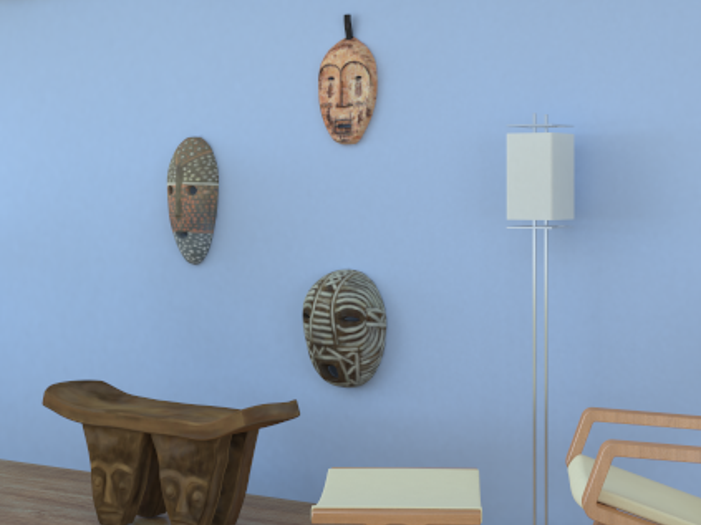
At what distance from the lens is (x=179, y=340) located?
20.6 ft

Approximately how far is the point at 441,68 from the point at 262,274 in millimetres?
1168

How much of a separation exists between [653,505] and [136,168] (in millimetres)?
3143

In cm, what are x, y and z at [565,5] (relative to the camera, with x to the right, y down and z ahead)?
(77, -92, 521)

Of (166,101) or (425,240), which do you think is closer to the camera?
(425,240)

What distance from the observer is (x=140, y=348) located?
21.1 feet

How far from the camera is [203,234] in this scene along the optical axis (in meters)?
6.14

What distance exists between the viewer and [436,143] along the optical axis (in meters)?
5.54

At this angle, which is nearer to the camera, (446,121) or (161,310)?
(446,121)

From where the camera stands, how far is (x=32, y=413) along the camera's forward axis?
6805 mm

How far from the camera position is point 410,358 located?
5.65 metres

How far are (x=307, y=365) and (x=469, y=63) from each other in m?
1.39

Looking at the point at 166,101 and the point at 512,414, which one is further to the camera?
the point at 166,101

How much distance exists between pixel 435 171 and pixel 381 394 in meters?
0.90

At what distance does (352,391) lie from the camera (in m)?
5.81

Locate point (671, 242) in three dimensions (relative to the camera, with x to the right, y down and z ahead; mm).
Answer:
(1106, -69, 5027)

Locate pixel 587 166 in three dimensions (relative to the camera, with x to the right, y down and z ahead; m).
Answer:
(0.84, -0.34, 5.19)

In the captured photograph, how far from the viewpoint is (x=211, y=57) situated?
613cm

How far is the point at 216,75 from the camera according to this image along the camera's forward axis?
612cm

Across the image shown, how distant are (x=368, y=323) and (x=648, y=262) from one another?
114 centimetres

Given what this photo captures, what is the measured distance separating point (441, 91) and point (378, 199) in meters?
0.50
